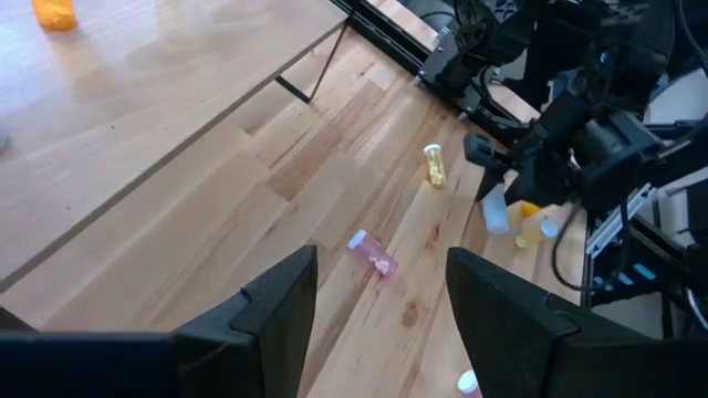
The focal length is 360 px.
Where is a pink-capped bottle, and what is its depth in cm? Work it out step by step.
Position in the image: (362, 244)
Edges: (354, 237), (394, 271)
Apparent size = √((394 - 354)² + (271 - 237)²) = 52 px
Physical size ≈ 6.7 cm
Depth = focal length × physical size / apparent size = 360 × 6.7 / 52 = 46.4 cm
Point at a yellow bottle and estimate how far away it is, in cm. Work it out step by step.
Position in the image: (434, 155)
Edges: (431, 145), (439, 188)
Apparent size = √((439 - 431)² + (188 - 145)²) = 44 px
Physical size ≈ 6.8 cm
Depth = focal length × physical size / apparent size = 360 × 6.8 / 44 = 55.6 cm
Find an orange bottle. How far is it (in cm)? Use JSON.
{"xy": [58, 22], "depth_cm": 25.1}
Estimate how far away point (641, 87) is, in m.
0.378
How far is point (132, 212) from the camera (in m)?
0.359
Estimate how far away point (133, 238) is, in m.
0.349
